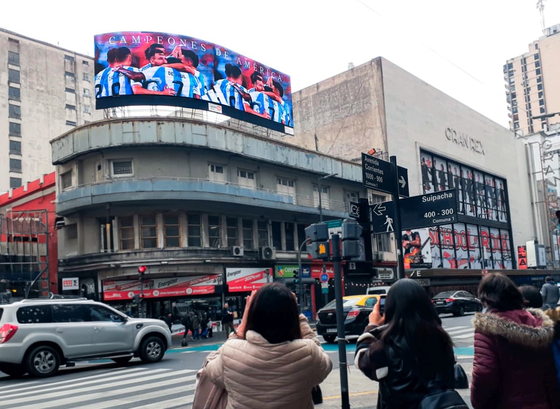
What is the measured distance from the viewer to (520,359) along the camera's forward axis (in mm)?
3703

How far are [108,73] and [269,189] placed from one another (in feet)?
36.0

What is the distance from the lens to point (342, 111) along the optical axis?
165 feet

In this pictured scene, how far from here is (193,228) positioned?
30594 millimetres

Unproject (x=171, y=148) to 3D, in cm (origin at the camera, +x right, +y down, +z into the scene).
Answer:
(-556, -288, 2992)

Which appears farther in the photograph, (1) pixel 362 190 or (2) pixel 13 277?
(1) pixel 362 190

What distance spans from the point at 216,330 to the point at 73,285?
7745 mm

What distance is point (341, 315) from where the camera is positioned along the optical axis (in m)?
9.11

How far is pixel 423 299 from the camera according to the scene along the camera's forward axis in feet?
11.7

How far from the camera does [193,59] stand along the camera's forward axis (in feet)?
107

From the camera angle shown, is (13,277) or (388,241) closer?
(13,277)

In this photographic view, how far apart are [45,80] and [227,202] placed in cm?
4360

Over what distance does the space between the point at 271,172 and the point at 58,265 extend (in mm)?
13068

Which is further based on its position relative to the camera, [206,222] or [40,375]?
[206,222]

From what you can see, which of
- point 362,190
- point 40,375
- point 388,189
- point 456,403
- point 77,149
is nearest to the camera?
point 456,403

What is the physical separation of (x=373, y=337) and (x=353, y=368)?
9.44 metres

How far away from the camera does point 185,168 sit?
30.3 metres

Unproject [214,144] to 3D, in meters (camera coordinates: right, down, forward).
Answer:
(-3.44, -3.13, 30.72)

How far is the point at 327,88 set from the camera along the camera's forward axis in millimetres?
52062

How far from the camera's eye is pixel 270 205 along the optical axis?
33.1 metres

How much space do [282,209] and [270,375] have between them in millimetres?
30485

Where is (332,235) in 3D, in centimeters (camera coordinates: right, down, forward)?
(90, 53, 992)

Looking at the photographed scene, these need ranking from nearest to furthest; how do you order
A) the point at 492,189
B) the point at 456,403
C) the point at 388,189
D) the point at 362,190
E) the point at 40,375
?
the point at 456,403
the point at 388,189
the point at 40,375
the point at 362,190
the point at 492,189
